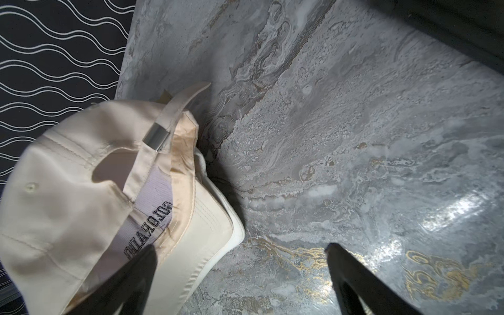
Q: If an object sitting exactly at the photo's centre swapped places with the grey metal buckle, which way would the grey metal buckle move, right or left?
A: right
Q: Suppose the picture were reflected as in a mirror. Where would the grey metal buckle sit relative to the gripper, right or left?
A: right
